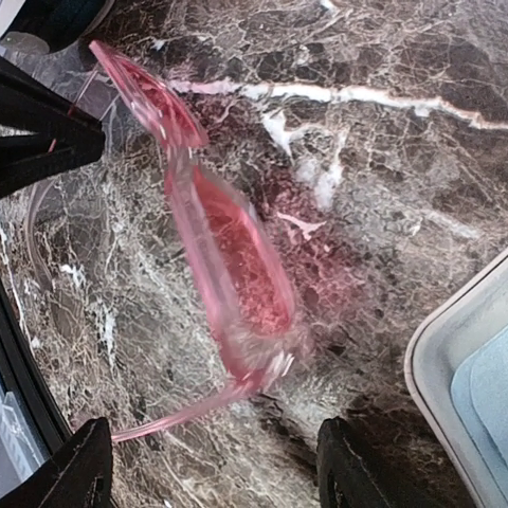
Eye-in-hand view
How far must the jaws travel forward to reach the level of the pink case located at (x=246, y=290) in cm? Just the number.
4.7
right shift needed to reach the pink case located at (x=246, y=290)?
yes
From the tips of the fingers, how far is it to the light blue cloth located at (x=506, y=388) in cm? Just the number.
8.1
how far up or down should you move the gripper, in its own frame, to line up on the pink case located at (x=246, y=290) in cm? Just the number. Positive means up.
2.1
